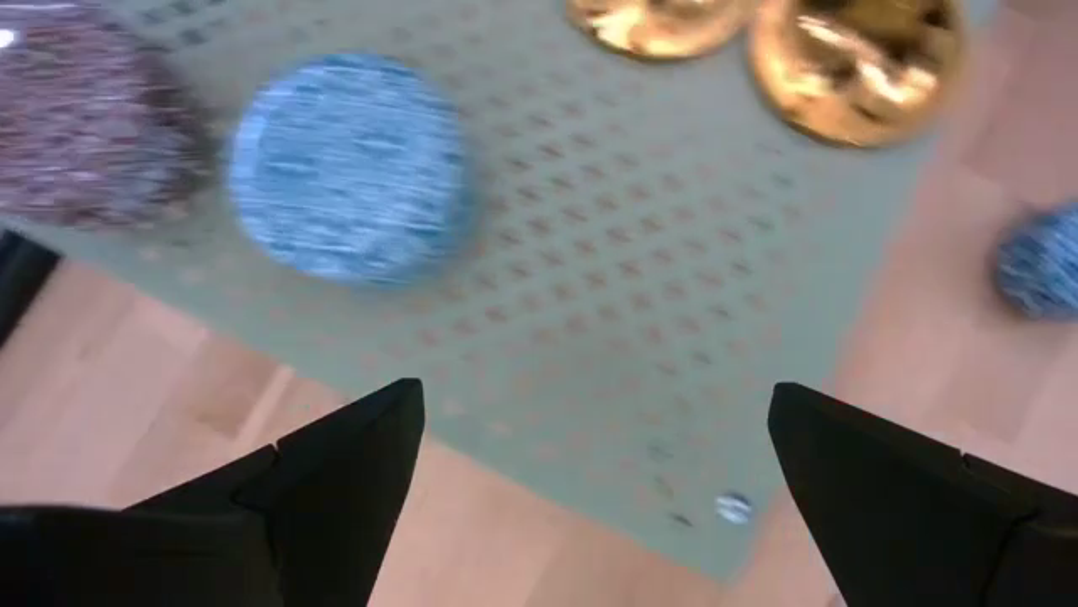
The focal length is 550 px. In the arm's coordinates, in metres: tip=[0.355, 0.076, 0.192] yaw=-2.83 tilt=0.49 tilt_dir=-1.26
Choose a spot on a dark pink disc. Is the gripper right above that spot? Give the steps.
Dark pink disc: at (85, 125)
Spot straight below the gripper: (577, 396)
Error right in the picture ≈ -0.132 m
Error up in the picture ≈ 0.072 m
Picture right, in the arm's axes = (cos(yaw), sin(yaw)) = (cos(-2.83), sin(-2.83)) = (-0.952, -0.307)
Picture up, in the arm's axes = (-sin(yaw), cos(yaw)) = (0.307, -0.952)
Move = error right × picture right + error up × picture up = -0.132 × (-0.952, -0.307) + 0.072 × (0.307, -0.952) = (0.148, -0.028) m
Goal = tip + move = (0.355, 0.076) + (0.148, -0.028) = (0.503, 0.048) m
Length of the move = √(0.148² + (-0.028)²) = 0.151 m
Lined up (within 0.02 m)? 0.151 ≥ 0.02, so no
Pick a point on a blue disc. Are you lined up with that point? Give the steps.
Blue disc: at (344, 166)
Spot straight below the gripper: (577, 396)
Error right in the picture ≈ -0.062 m
Error up in the picture ≈ 0.060 m
Picture right, in the arm's axes = (cos(yaw), sin(yaw)) = (cos(-2.83), sin(-2.83)) = (-0.952, -0.307)
Picture up, in the arm's axes = (-sin(yaw), cos(yaw)) = (0.307, -0.952)
Move = error right × picture right + error up × picture up = -0.062 × (-0.952, -0.307) + 0.060 × (0.307, -0.952) = (0.077, -0.038) m
Goal = tip + move = (0.355, 0.076) + (0.077, -0.038) = (0.432, 0.038) m
Length of the move = √(0.077² + (-0.038)²) = 0.086 m
Lined up (within 0.02 m)? 0.086 ≥ 0.02, so no
